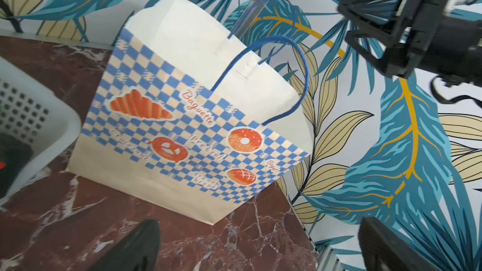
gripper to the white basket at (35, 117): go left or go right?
Left.

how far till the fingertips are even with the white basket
Approximately 0.191 m.

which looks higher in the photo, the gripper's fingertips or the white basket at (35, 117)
The white basket at (35, 117).

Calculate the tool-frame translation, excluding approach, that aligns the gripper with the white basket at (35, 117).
0.310 m left, 0.056 m down.

